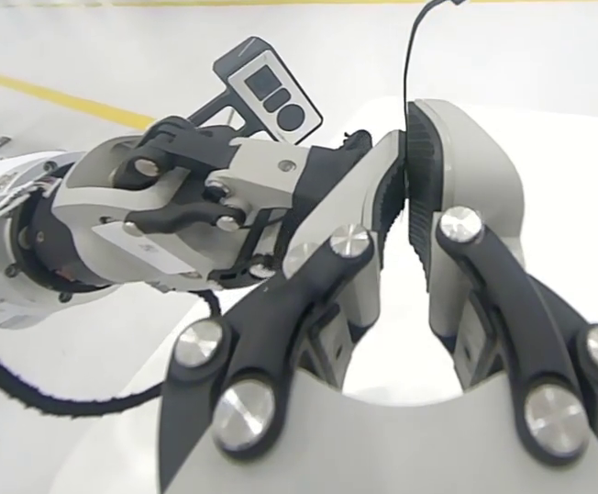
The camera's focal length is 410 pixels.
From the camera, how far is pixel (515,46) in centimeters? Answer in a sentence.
It's 156.7 cm away.
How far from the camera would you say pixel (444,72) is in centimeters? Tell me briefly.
Depth: 167.9 cm.
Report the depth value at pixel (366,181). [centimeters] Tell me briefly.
10.2 cm, roughly.
